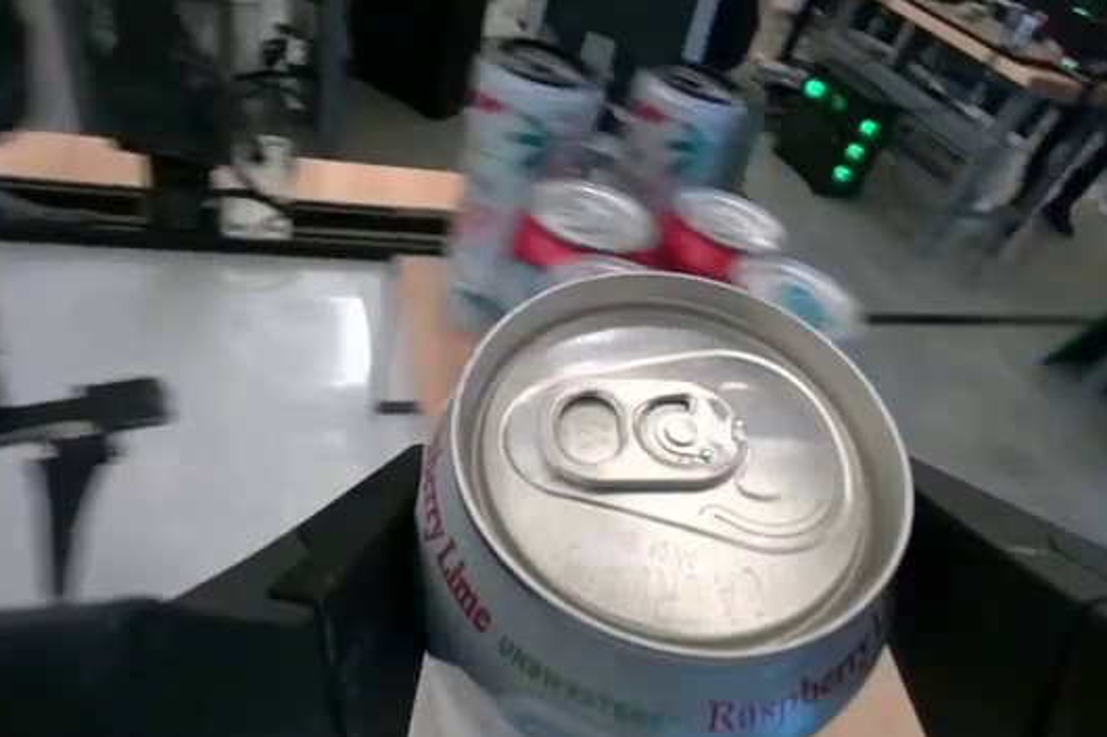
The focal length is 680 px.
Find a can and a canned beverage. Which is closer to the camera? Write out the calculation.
Can: pixel (721, 228), depth: about 31.5 cm
Canned beverage: pixel (667, 506), depth: about 8.1 cm
Depths: 8.1 < 31.5
Closer: canned beverage
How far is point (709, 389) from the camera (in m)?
0.092
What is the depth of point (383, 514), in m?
0.080
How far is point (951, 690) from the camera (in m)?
0.079
